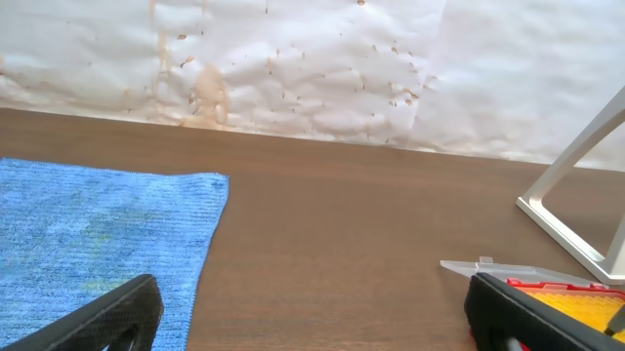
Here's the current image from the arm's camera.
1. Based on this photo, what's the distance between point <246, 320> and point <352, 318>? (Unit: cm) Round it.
approximately 9 centimetres
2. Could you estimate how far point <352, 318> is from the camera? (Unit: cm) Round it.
approximately 29 centimetres
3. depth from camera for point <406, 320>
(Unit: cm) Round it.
approximately 29 centimetres
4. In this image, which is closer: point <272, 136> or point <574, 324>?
point <574, 324>
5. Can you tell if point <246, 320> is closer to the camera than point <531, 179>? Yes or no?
yes
